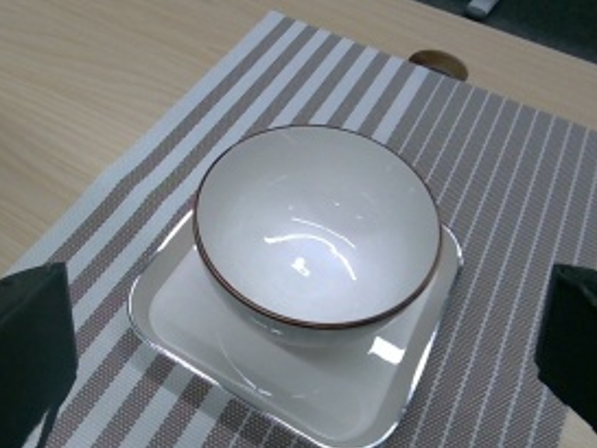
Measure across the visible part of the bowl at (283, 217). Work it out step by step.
Actual size ≈ 11.4 cm
Edges: (193, 227), (440, 227)
Size in the image = 440 - 193 = 247 px
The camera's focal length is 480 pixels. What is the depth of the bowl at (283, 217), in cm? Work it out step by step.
Depth = focal length * actual size / size in the image = 480 * 11.4 / 247 = 22.2 cm
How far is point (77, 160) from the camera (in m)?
0.324
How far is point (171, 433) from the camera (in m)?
0.231
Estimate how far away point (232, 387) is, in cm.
24.0
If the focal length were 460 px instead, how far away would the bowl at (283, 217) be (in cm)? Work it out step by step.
Depth = focal length * actual size / size in the image = 460 * 11.4 / 247 = 21.2 cm
